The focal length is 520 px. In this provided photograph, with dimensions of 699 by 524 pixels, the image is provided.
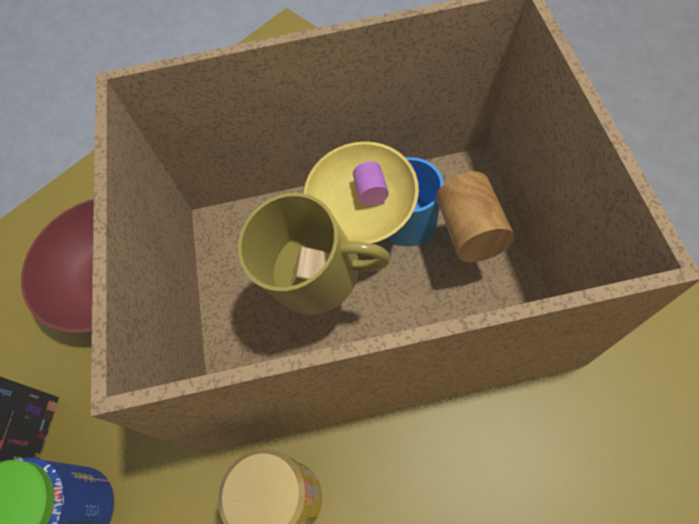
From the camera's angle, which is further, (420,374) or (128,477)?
(128,477)

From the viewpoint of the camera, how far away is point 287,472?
1.287 feet

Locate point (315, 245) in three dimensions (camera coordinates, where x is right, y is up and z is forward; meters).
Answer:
(-0.032, 0.016, 0.499)

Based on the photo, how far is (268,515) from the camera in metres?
0.380

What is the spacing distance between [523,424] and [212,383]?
329mm

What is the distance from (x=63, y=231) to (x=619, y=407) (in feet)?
2.091

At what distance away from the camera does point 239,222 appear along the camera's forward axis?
24.94 inches

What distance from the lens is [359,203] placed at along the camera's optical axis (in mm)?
540

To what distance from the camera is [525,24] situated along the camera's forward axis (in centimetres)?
48.1

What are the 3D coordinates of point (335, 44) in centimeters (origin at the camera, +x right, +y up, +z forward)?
(-1.3, 19.7, 46.9)

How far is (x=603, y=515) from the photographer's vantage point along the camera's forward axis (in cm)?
47.2

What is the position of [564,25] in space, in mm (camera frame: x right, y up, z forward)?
(803, 885, 1937)

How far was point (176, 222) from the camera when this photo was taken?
56.9cm

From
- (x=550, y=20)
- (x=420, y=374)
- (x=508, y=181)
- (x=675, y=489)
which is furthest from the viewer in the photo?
(x=508, y=181)

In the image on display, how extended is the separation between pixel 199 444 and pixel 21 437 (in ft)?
0.592

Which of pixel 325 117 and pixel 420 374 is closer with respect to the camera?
pixel 420 374

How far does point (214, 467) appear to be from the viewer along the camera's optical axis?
0.514m

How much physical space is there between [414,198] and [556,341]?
0.613 feet

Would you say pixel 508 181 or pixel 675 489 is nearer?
pixel 675 489

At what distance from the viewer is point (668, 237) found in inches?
13.74

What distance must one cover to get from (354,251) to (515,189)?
26.8cm

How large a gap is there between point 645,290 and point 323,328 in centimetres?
32.4

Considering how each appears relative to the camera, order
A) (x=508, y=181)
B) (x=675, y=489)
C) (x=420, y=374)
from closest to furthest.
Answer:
(x=420, y=374) < (x=675, y=489) < (x=508, y=181)
